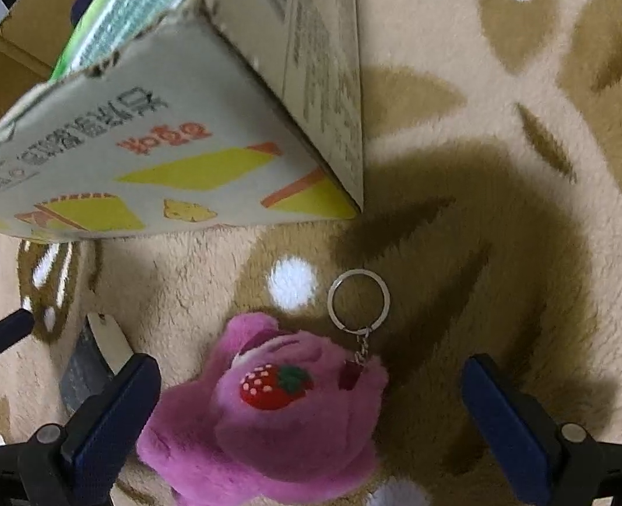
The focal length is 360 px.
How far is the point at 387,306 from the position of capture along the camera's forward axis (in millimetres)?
129

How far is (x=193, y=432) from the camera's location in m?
0.107

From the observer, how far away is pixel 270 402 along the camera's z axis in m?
0.087

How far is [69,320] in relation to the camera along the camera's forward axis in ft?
0.661

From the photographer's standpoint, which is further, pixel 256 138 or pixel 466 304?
pixel 466 304

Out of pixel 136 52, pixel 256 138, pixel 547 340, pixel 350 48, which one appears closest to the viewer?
pixel 136 52

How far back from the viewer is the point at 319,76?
0.091 metres

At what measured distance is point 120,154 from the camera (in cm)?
8.2

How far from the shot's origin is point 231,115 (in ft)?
0.228

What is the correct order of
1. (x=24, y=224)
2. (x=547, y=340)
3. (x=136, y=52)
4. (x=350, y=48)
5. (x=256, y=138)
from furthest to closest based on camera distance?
1. (x=24, y=224)
2. (x=350, y=48)
3. (x=547, y=340)
4. (x=256, y=138)
5. (x=136, y=52)

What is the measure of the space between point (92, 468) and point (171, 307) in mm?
111

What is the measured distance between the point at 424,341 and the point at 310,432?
0.055 meters

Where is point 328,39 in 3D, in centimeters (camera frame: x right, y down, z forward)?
(0.6, -6.9, 10.3)

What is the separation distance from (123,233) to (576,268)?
21.0cm

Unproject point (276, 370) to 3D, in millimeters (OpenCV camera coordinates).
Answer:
(-9, 30, 90)

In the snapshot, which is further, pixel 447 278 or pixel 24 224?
pixel 24 224

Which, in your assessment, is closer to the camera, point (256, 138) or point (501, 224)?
point (256, 138)

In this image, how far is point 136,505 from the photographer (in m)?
0.151

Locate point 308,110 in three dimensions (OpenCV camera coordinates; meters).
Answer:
(-0.001, -0.034, 0.081)

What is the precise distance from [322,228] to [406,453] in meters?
0.094

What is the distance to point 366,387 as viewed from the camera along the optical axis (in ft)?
0.333

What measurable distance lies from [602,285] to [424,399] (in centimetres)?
7.8

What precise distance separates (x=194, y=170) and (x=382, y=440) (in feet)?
0.367
